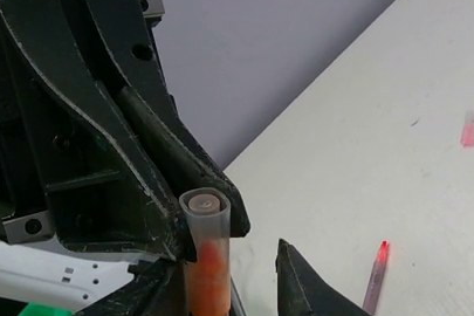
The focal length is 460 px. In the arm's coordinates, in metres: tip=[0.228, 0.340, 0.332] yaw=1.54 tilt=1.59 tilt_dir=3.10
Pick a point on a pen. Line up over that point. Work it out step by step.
Pen: at (382, 260)
Spot straight below the gripper: (232, 253)
Error right in the image ≈ -0.077 m, ignoring height (the point only appears right of the landing spot because of the viewpoint)
Error up in the image ≈ 0.185 m
Image right, in the arm's axes = (cos(yaw), sin(yaw)) = (cos(1.54), sin(1.54)) = (0.031, 1.000)
Image up, in the arm's axes = (-sin(yaw), cos(yaw)) = (-1.000, 0.031)
Move = error right × image right + error up × image up = -0.077 × (0.031, 1.000) + 0.185 × (-1.000, 0.031) = (-0.187, -0.071) m
Target = tip + move = (0.228, 0.340) + (-0.187, -0.071) = (0.041, 0.269) m
Distance to move = √((-0.187)² + (-0.071)²) = 0.200 m
Lined up to begin with (within 0.02 m)? 0.200 ≥ 0.02, so no
